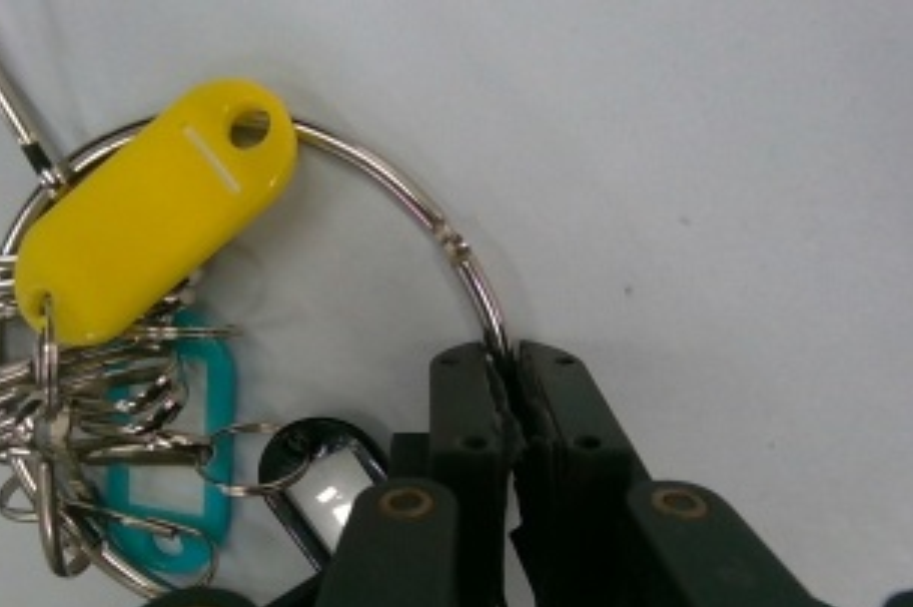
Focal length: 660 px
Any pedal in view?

No

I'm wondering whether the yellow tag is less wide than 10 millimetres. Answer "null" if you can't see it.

No

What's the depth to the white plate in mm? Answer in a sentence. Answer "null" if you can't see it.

null

